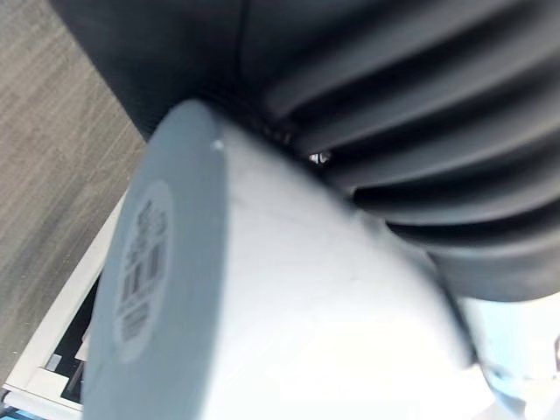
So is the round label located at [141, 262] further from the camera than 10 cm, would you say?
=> no
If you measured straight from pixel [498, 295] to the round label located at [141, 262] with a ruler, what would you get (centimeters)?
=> 9.0 cm
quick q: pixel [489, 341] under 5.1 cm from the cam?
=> no
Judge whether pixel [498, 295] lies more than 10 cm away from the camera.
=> no
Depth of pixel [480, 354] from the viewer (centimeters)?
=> 7.8 cm
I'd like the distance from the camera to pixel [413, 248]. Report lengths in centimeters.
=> 7.3 cm
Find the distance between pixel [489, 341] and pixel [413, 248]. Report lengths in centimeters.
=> 3.4 cm
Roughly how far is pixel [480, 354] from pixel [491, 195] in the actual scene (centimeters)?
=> 5.3 cm
